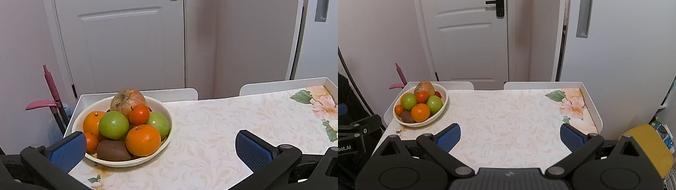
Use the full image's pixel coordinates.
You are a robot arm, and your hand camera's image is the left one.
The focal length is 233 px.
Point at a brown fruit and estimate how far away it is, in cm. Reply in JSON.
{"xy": [113, 150], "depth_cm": 36.8}
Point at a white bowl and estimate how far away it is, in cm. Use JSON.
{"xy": [164, 144], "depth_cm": 38.4}
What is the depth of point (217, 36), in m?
1.345
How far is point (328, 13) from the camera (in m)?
0.512
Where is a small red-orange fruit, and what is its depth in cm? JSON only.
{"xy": [139, 114], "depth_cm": 38.9}
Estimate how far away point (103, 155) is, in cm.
36.7
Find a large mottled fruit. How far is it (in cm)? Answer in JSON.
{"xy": [128, 100], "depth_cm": 42.0}
